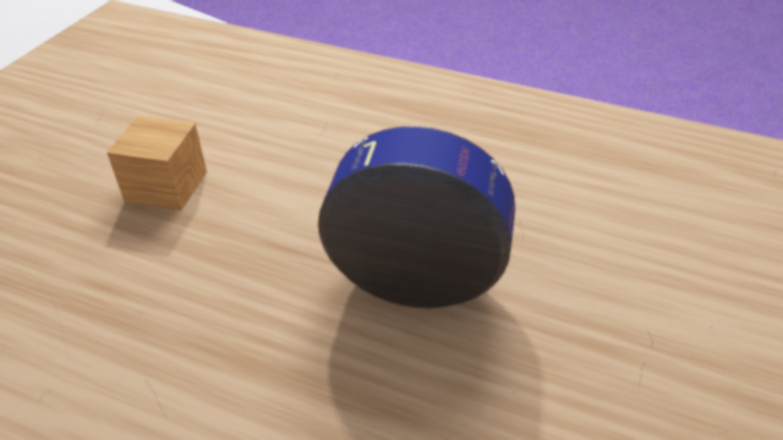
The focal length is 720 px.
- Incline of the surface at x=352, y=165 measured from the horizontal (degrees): 39
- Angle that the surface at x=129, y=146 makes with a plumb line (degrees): 90
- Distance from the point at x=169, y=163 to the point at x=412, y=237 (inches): 5.8
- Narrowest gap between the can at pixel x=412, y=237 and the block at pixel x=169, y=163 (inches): 3.7
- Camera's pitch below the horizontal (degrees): 43
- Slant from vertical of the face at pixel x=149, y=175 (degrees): 0
